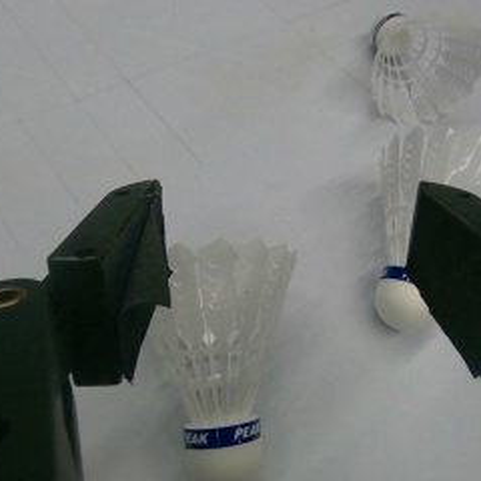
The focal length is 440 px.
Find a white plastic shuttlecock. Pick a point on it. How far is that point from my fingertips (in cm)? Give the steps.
Where the fingertips would meet: pixel (286, 222), depth ~ 10.8 cm
White plastic shuttlecock: pixel (211, 333), depth ~ 13.8 cm
Ahead = object depth - fingertip depth = 13.8 - 10.8 = 3.0 cm
Right of the fingertips ~ -2.2 cm
Down from the fingertips ~ 3.4 cm
Total distance = sqrt(ahead**2 + right**2 + down**2) = sqrt(3.0**2 + (-2.2)**2 + 3.4**2) = 5.0 cm
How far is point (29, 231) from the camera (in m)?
0.189
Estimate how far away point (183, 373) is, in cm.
13.9
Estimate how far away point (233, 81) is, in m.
0.257
